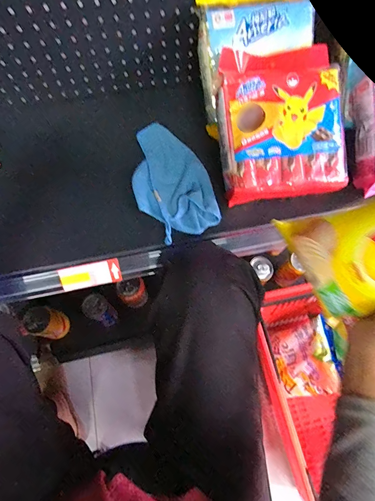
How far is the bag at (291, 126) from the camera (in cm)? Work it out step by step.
Edges: (283, 52), (283, 198)
True size ≈ 23.3 cm
Apparent size = 198 - 52 = 146 px
Focal length ≈ 310 px
Depth = focal length * true size / apparent size = 310 * 23.3 / 146 = 49.5 cm
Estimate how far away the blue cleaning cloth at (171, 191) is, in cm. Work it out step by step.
Edges: (151, 123), (189, 234)
True size ≈ 20.5 cm
Apparent size = sqrt((189 - 151)^2 + (234 - 123)^2) = 117 px
Depth = focal length * true size / apparent size = 310 * 20.5 / 117 = 54.3 cm
